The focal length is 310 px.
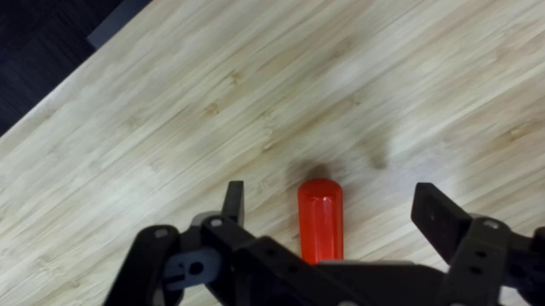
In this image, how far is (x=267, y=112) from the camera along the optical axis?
0.186 meters

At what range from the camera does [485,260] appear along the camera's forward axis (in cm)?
8.8

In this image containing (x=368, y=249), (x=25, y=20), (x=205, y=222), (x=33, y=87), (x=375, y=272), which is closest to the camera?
(x=375, y=272)

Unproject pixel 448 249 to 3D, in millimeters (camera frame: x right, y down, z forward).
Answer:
(74, 40, 131)

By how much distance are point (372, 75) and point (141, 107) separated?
13.6 centimetres

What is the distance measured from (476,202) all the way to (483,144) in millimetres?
41

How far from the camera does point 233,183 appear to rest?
151mm

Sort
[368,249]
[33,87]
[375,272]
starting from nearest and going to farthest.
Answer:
1. [375,272]
2. [368,249]
3. [33,87]

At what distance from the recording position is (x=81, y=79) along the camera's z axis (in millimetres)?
180

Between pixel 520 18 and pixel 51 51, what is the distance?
1223 mm

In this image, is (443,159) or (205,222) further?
(443,159)

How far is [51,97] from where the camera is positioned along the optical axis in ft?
0.604

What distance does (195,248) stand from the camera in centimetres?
11.1

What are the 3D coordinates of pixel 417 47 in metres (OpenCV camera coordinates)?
(0.079, -0.059, 0.171)

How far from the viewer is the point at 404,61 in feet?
0.570

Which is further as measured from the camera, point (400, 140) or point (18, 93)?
point (18, 93)

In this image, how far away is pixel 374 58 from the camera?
6.83 inches

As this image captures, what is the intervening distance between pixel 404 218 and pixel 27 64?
1.257 m

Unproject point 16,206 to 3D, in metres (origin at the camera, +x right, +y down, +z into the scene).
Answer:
(-0.173, 0.036, 0.213)

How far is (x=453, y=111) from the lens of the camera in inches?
7.23

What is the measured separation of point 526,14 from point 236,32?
0.153m

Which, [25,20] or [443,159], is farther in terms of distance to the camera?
[25,20]

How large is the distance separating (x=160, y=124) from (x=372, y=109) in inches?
5.00
